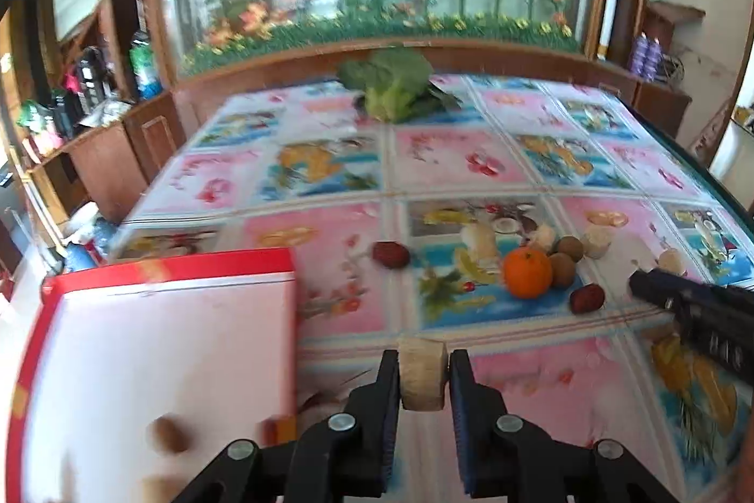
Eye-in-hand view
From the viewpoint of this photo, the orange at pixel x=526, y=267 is 19 centimeters away.
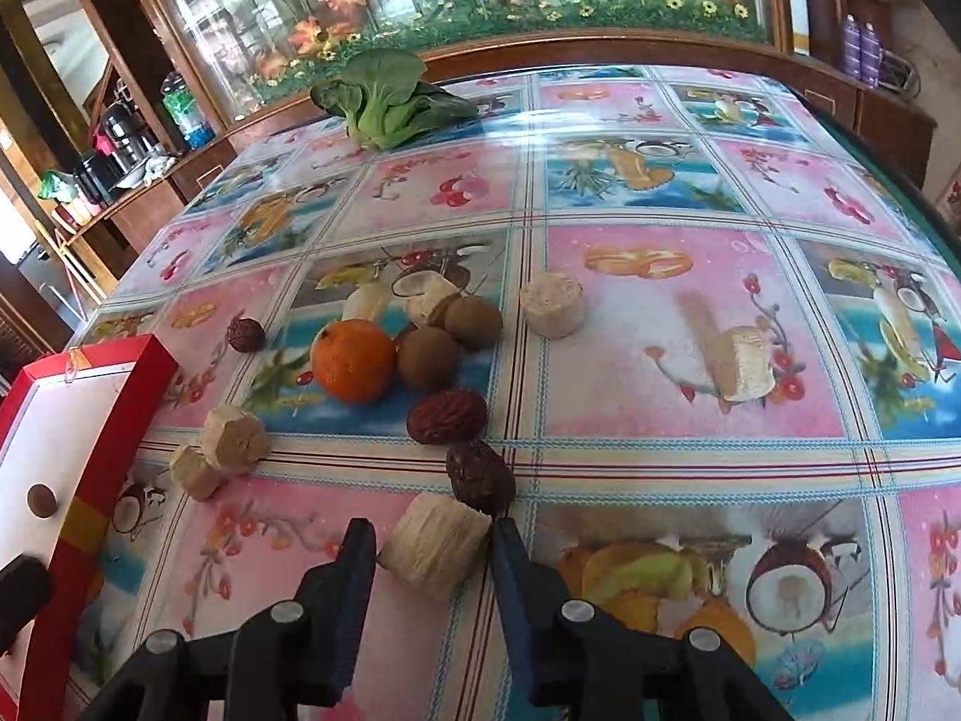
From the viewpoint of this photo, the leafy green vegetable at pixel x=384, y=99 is 30 centimeters away.
